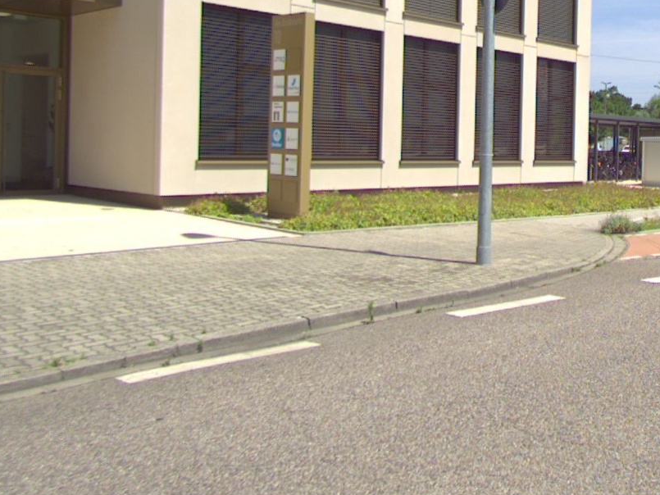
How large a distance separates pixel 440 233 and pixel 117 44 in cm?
804

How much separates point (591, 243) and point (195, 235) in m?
5.92

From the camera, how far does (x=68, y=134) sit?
19.0m

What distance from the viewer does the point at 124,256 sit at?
1044 cm

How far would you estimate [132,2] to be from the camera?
54.2 ft

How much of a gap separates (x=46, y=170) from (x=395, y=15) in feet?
28.5

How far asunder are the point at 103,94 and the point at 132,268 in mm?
8980

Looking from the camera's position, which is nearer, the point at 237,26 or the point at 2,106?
the point at 237,26

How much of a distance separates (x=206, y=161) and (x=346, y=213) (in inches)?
157

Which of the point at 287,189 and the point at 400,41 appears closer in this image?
the point at 287,189

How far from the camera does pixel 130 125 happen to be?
16.8m

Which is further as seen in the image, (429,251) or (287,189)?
(287,189)

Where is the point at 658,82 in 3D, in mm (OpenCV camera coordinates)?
(23735, -11367, 55284)

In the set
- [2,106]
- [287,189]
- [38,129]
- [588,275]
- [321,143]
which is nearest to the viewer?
[588,275]

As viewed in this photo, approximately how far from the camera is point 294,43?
14.3 m

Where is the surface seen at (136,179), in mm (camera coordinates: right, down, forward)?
(-3655, -1324, 16710)

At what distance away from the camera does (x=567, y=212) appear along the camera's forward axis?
676 inches

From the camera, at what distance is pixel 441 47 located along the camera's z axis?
20.8 meters

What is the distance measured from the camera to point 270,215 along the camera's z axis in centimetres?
1500

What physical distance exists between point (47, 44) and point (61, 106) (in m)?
1.74

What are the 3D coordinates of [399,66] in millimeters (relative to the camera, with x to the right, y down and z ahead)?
(1668, -4177, 19371)

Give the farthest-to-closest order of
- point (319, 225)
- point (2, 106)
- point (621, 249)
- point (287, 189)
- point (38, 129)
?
point (2, 106) → point (38, 129) → point (287, 189) → point (319, 225) → point (621, 249)

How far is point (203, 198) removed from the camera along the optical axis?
15.6m
